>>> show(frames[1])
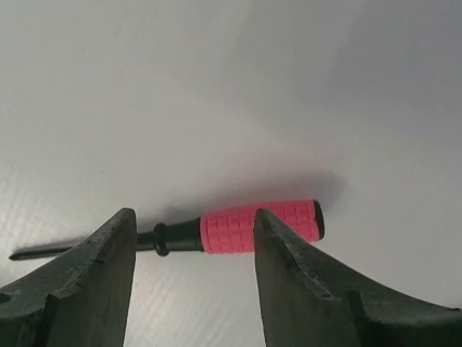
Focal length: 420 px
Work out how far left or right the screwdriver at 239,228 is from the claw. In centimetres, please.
Around 2.0 cm to the right.

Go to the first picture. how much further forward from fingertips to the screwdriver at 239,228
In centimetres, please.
1.7 cm ahead.

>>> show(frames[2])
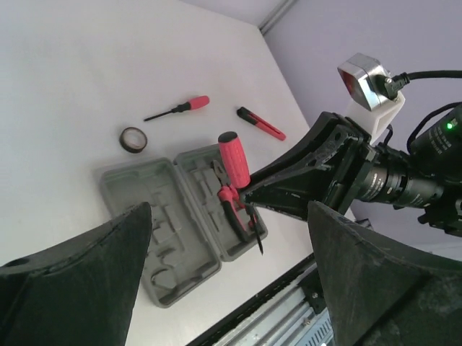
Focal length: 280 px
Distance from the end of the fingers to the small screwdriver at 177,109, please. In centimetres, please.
It measures 42.5 cm.

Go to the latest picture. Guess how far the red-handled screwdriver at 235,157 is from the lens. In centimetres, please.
Somewhere near 25.5 cm.

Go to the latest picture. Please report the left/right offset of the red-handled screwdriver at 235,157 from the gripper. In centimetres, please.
Just about 0.4 cm to the right.

